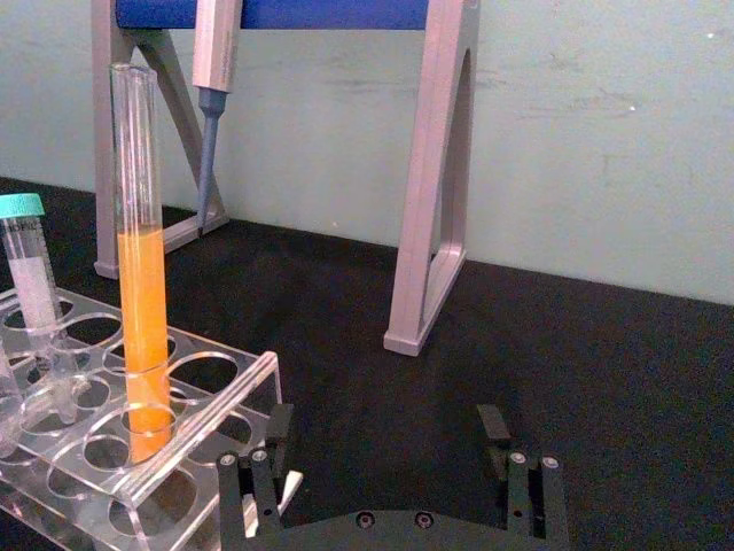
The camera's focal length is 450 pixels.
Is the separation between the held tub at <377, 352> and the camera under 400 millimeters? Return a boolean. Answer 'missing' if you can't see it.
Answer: missing
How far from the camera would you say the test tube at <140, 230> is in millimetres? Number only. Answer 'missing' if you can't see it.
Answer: 195
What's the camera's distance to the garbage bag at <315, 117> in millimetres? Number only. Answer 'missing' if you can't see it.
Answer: missing
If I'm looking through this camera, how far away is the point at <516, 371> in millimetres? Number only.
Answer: 300
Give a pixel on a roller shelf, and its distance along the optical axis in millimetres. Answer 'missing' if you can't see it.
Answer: missing
